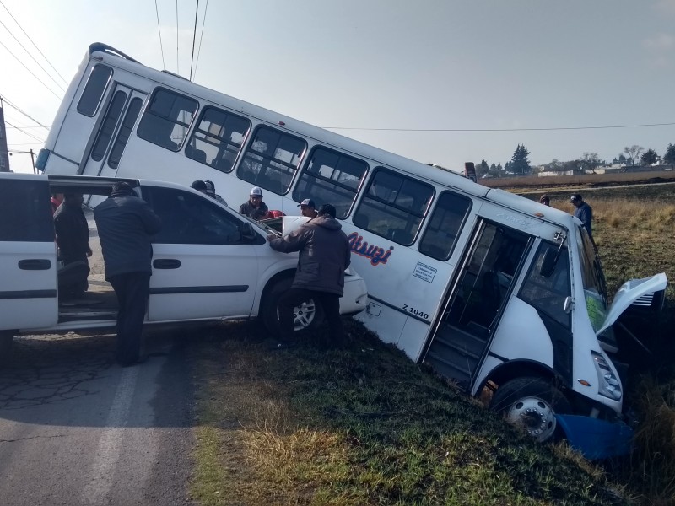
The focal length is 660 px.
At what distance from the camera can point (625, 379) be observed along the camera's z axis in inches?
364

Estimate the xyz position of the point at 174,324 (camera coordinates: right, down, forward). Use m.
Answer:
(-1.90, 0.83, 7.69)

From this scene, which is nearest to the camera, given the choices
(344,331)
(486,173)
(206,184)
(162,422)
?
(162,422)

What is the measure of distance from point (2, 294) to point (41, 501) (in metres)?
2.99

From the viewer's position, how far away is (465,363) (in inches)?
351

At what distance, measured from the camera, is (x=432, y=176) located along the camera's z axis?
9531 mm

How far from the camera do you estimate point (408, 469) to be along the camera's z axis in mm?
4566

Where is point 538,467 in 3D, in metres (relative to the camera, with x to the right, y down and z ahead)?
(1.50, 1.60, 4.94)

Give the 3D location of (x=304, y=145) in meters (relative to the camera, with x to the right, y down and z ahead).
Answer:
(-0.52, -1.68, 10.32)

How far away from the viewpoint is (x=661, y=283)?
877 cm

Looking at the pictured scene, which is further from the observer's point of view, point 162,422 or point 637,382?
point 637,382

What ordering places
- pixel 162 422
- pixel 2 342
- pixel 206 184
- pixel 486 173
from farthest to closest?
pixel 486 173 → pixel 206 184 → pixel 2 342 → pixel 162 422

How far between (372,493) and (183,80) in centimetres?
858

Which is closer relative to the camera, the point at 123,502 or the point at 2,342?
the point at 123,502

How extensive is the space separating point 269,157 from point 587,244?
16.2 feet

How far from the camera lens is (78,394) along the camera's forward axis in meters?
6.29

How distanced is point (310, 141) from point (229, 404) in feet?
17.7

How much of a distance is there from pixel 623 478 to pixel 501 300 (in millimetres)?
2933

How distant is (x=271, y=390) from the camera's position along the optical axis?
20.1ft

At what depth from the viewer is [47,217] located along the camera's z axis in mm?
6902

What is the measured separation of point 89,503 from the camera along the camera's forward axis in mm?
4188

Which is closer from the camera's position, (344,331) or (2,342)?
(2,342)

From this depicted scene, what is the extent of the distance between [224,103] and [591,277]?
6.17 metres
